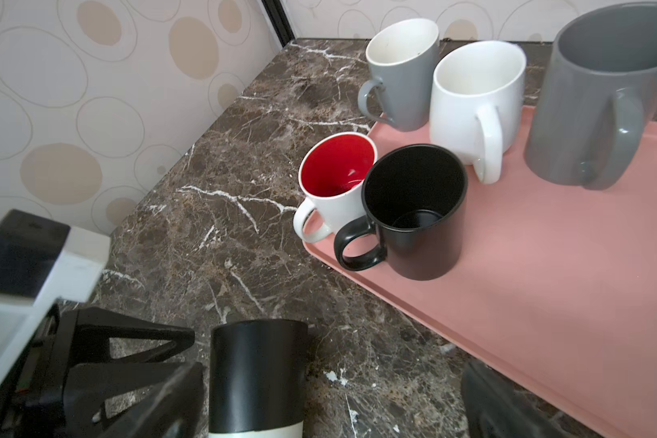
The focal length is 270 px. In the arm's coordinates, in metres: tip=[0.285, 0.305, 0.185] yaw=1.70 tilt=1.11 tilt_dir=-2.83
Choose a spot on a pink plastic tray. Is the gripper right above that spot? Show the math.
Pink plastic tray: at (577, 296)
Spot straight below the gripper: (399, 404)
Error right in the image ~ 0.155 m
Error up in the image ~ 0.067 m
Image right, in the arm's axes = (cos(yaw), sin(yaw)) = (cos(1.70), sin(1.70)) = (-0.129, 0.992)
Image up, in the arm's axes = (-sin(yaw), cos(yaw)) = (-0.992, -0.129)
Move = error right * image right + error up * image up = 0.155 * (-0.129, 0.992) + 0.067 * (-0.992, -0.129) = (-0.086, 0.145) m
New position = tip + move = (0.285, 0.305) + (-0.086, 0.145) = (0.199, 0.450) m
Distance to move = sqrt((-0.086)**2 + 0.145**2) = 0.169 m
Lined up (within 0.02 m)? 0.169 >= 0.02, so no
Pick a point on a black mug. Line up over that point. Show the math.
Black mug: at (416, 182)
Spot straight below the gripper: (399, 404)
Error right in the image ~ 0.050 m
Error up in the image ~ 0.165 m
Image right, in the arm's axes = (cos(yaw), sin(yaw)) = (cos(1.70), sin(1.70)) = (-0.129, 0.992)
Image up, in the arm's axes = (-sin(yaw), cos(yaw)) = (-0.992, -0.129)
Move = error right * image right + error up * image up = 0.050 * (-0.129, 0.992) + 0.165 * (-0.992, -0.129) = (-0.170, 0.028) m
New position = tip + move = (0.285, 0.305) + (-0.170, 0.028) = (0.115, 0.333) m
Distance to move = sqrt((-0.170)**2 + 0.028**2) = 0.172 m
Already lined up (within 0.02 m)? 0.172 >= 0.02, so no
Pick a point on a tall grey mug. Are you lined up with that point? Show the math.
Tall grey mug: at (402, 51)
Spot straight below the gripper: (399, 404)
Error right in the image ~ 0.068 m
Error up in the image ~ 0.344 m
Image right, in the arm's axes = (cos(yaw), sin(yaw)) = (cos(1.70), sin(1.70)) = (-0.129, 0.992)
Image up, in the arm's axes = (-sin(yaw), cos(yaw)) = (-0.992, -0.129)
Move = error right * image right + error up * image up = 0.068 * (-0.129, 0.992) + 0.344 * (-0.992, -0.129) = (-0.350, 0.023) m
New position = tip + move = (0.285, 0.305) + (-0.350, 0.023) = (-0.065, 0.328) m
Distance to move = sqrt((-0.350)**2 + 0.023**2) = 0.351 m
Lined up (within 0.02 m)? 0.351 >= 0.02, so no
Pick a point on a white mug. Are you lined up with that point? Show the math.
White mug: at (481, 72)
Spot straight below the gripper: (399, 404)
Error right in the image ~ 0.138 m
Error up in the image ~ 0.275 m
Image right, in the arm's axes = (cos(yaw), sin(yaw)) = (cos(1.70), sin(1.70)) = (-0.129, 0.992)
Image up, in the arm's axes = (-sin(yaw), cos(yaw)) = (-0.992, -0.129)
Move = error right * image right + error up * image up = 0.138 * (-0.129, 0.992) + 0.275 * (-0.992, -0.129) = (-0.291, 0.101) m
New position = tip + move = (0.285, 0.305) + (-0.291, 0.101) = (-0.006, 0.406) m
Distance to move = sqrt((-0.291)**2 + 0.101**2) = 0.308 m
Lined up (within 0.02 m)? 0.308 >= 0.02, so no
